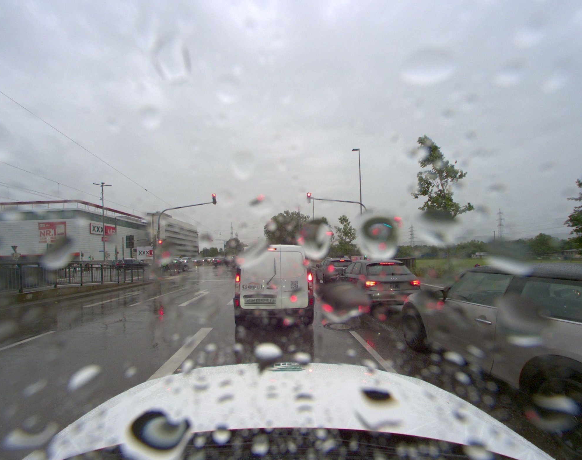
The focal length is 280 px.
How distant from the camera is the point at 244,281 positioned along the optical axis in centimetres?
579

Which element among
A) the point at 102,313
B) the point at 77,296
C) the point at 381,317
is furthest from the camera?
the point at 102,313

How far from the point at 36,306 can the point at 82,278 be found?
324 cm

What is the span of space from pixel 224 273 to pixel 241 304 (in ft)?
2.40

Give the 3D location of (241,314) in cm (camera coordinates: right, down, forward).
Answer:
(-102, 172, 566)

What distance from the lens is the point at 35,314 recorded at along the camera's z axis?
362 inches

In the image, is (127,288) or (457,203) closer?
(127,288)

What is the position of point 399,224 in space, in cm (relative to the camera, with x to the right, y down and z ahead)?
(850, -37, 2289)

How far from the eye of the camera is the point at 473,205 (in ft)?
51.1

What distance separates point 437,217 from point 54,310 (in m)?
19.0

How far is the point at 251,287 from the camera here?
5.78 m

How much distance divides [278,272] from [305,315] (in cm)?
105

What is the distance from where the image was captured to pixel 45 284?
9721 mm

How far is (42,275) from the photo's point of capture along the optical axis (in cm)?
963

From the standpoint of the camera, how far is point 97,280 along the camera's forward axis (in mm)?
12632

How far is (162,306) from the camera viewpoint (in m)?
22.0

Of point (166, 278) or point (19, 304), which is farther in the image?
point (166, 278)

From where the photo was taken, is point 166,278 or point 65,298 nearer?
point 65,298

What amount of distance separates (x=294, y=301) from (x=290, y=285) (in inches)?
13.5

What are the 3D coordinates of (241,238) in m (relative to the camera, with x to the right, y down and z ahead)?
(-1.05, 0.17, 5.94)

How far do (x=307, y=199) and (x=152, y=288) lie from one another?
14.4 meters

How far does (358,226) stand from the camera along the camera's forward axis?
76.9 ft

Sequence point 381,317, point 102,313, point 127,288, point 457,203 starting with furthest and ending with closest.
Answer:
point 457,203 > point 127,288 > point 102,313 > point 381,317
